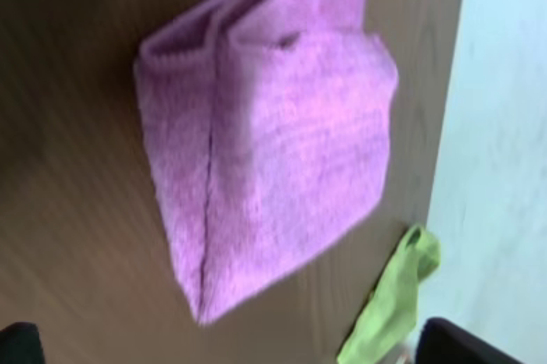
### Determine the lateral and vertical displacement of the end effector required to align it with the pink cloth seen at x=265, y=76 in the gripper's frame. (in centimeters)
right by 1.8 cm, then up by 3.2 cm

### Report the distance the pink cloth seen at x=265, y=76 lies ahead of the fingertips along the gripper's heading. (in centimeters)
10.3 cm

